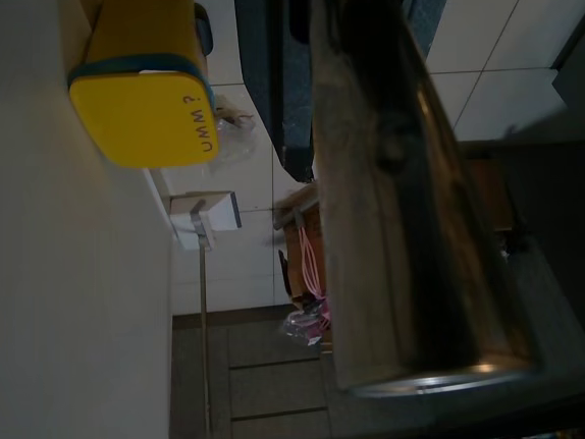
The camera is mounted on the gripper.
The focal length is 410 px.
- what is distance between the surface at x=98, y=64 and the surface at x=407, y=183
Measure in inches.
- ~26.6 in
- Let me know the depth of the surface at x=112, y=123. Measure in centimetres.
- ~67.1 cm
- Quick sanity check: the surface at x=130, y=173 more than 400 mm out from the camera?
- yes
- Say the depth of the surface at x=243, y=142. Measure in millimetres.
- ~998 mm
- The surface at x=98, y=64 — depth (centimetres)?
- ~61.1 cm
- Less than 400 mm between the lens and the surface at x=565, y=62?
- no
